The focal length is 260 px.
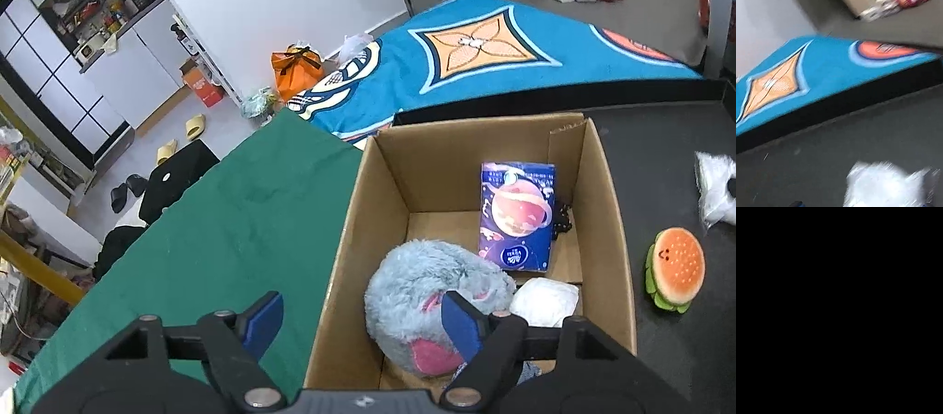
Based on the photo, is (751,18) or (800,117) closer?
(800,117)

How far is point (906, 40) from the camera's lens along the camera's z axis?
0.41 metres

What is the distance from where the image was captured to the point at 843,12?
2.185ft

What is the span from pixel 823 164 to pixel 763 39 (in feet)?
4.49

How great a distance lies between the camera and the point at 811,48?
49.8 centimetres

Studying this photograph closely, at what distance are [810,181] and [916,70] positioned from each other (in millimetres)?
151

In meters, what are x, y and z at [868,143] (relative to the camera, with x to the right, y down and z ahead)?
(0.027, 0.038, 0.240)

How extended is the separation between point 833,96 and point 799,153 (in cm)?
7.4

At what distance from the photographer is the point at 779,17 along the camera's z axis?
1482 millimetres

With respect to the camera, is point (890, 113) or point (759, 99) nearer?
point (890, 113)

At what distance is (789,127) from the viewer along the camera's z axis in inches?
12.12

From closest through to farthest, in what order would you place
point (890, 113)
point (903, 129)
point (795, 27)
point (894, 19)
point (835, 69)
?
1. point (903, 129)
2. point (890, 113)
3. point (835, 69)
4. point (894, 19)
5. point (795, 27)

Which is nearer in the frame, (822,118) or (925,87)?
(925,87)

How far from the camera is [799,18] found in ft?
5.10

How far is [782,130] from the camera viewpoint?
1.026ft

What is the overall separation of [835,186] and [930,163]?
0.283 feet

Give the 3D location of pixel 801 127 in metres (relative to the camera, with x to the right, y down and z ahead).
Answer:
(-0.046, 0.029, 0.306)

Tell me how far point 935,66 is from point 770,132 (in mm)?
211

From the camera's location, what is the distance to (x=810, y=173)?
0.823 ft

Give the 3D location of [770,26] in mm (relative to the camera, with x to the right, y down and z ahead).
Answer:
(-417, -471, 1464)

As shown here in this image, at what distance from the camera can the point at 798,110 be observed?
0.957ft

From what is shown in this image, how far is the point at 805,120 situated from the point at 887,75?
10.9 cm

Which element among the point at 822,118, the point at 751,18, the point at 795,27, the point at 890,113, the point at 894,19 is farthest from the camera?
the point at 795,27
